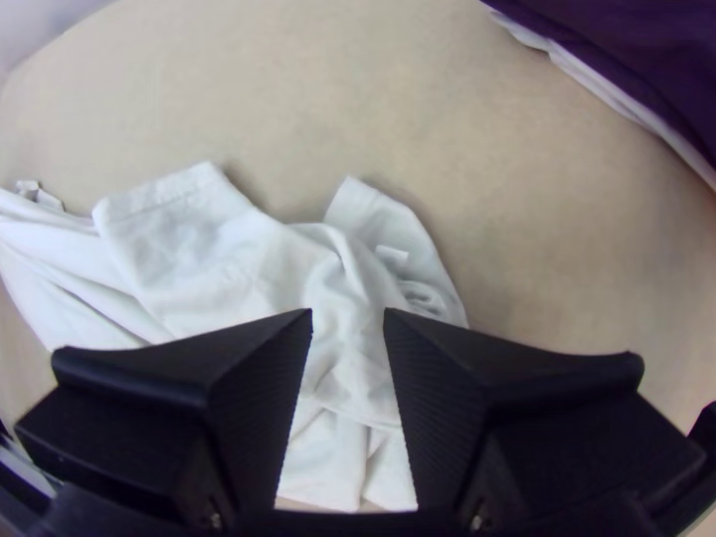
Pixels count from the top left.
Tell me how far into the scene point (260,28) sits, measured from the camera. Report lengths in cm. 21.3 cm.
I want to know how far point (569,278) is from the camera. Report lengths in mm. 170 mm.
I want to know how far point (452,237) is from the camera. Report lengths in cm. 18.2 cm.
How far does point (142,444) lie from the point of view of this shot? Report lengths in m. 0.034 m.
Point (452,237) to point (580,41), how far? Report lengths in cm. 14.0 cm.
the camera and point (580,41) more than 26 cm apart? No.
